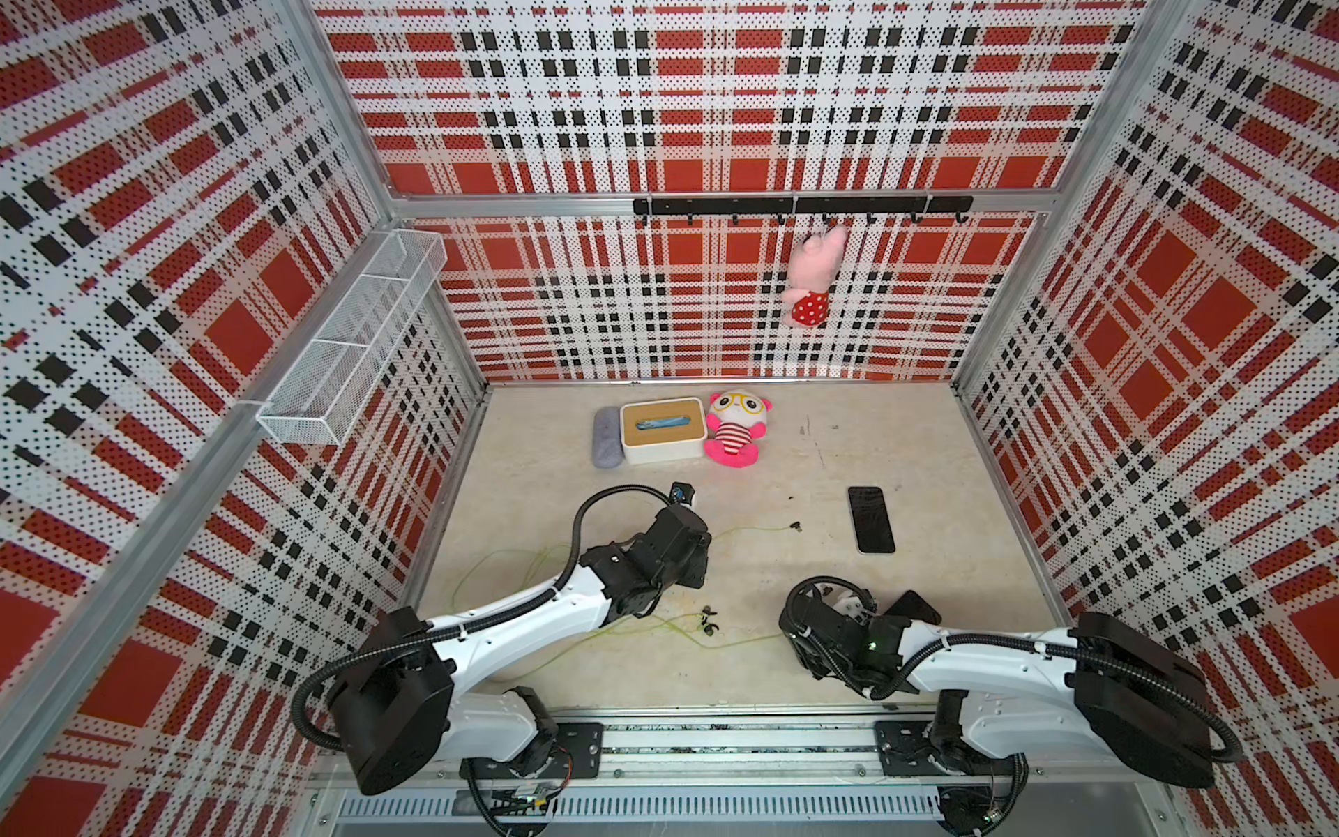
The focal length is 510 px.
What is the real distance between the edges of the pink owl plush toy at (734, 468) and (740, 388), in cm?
18.0
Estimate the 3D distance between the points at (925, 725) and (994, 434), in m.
0.67
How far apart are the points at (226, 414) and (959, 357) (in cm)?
134.4
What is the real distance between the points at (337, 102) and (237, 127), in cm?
18.6
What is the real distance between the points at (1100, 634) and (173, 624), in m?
0.93
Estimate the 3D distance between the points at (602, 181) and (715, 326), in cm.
39.8
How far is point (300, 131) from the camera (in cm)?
73.2
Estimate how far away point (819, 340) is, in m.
1.22
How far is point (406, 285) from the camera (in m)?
0.80
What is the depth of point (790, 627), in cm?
65.6
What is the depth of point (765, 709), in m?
0.80
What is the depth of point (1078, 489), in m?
0.91
